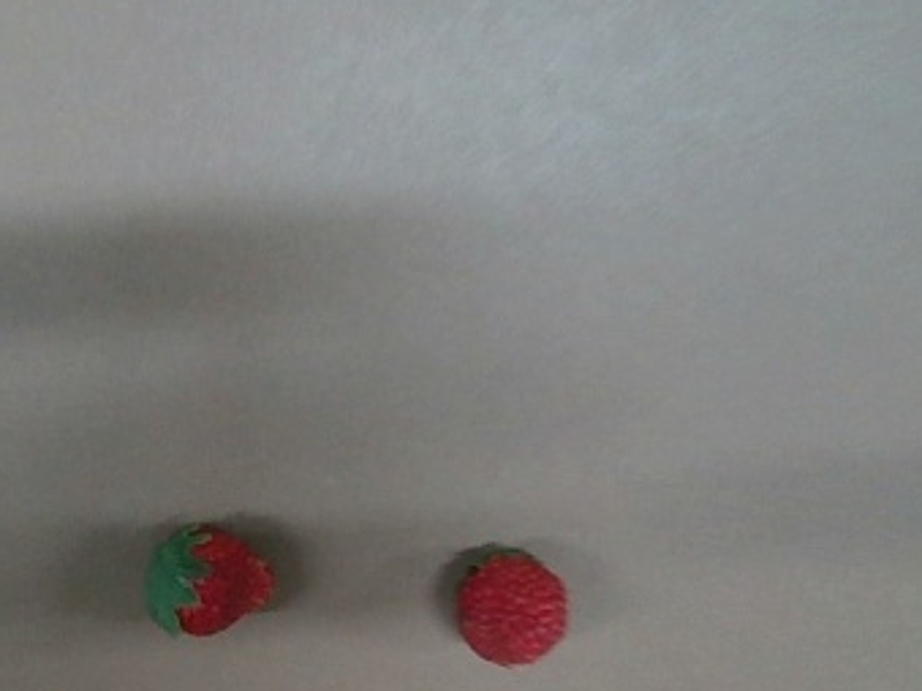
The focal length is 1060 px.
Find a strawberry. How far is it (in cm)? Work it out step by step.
Pixel: (512, 605)
Edge pixels: (469, 575), (553, 645)
Size in the image = √((553 − 469)² + (645 − 575)²) = 109 px
Physical size ≈ 3.0 cm
Distance from the camera = focal length × physical size / size in the image = 1060 × 3.0 / 109 = 29.2 cm
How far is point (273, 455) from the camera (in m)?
0.306
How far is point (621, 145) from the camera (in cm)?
28.6
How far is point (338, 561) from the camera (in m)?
0.313
